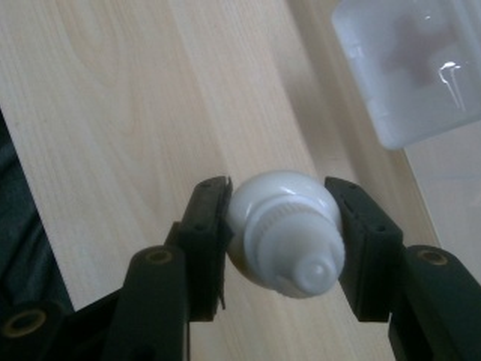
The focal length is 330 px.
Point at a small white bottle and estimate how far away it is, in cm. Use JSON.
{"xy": [286, 251], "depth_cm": 7.0}
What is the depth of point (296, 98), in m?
0.194
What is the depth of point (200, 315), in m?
0.077
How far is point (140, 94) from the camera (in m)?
0.187
